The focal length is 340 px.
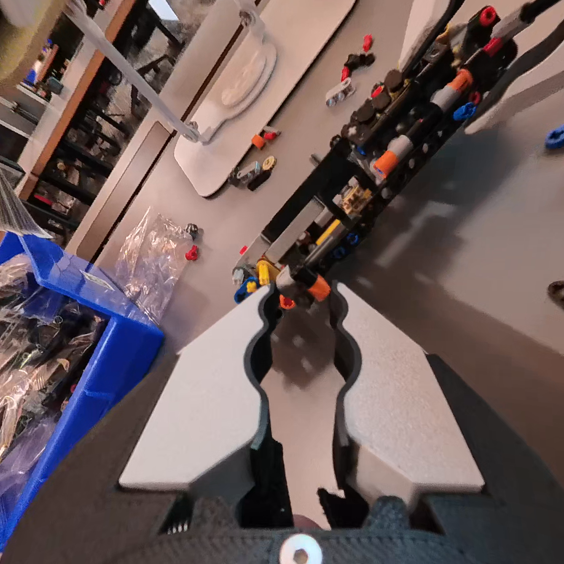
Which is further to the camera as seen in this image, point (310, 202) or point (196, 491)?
point (310, 202)

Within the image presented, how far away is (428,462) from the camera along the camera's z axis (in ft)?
0.199

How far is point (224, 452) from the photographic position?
6.5cm

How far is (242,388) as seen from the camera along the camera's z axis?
0.081m

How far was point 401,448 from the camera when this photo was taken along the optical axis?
0.208 feet

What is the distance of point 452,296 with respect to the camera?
5.99 inches

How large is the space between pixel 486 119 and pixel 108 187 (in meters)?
0.612

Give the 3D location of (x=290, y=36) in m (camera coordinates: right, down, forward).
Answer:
(0.011, -0.231, 0.360)

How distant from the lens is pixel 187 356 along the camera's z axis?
0.093m

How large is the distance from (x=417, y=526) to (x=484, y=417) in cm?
2.8

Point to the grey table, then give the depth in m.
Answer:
(555, 377), 0.114 m

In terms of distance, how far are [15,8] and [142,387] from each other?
0.269m

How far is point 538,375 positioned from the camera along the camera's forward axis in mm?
118

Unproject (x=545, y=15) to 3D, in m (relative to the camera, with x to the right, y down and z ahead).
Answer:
(0.133, -0.131, 0.180)

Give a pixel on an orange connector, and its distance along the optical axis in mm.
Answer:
(318,286), 136 mm

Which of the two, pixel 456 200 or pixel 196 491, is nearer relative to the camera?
pixel 196 491

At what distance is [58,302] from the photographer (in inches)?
11.64

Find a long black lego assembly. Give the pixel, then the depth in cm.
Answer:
[402, 137], 14.3 cm

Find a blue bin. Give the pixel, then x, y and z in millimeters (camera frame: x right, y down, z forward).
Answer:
(96, 377), at (-141, 76, 262)

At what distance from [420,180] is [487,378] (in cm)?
11.3
